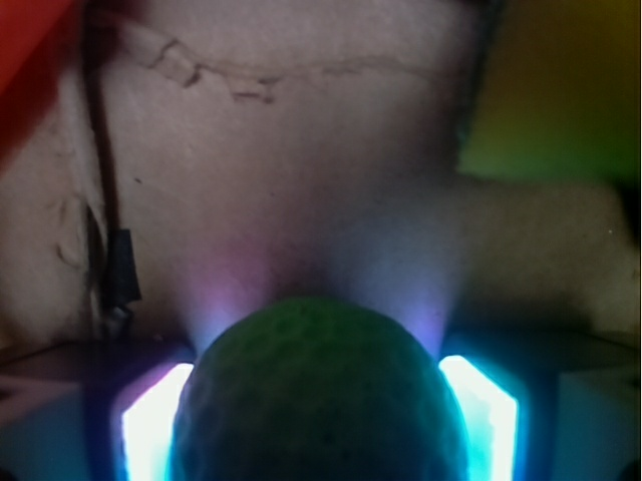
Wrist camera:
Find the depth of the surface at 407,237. 7.2 centimetres.
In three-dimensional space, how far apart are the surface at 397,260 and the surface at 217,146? 4.6 centimetres.
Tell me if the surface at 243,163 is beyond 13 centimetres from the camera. No.
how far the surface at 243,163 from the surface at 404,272 4.2 centimetres.
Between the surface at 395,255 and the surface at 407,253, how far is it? 0.3 centimetres.
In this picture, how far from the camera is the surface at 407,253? 7.3 centimetres.
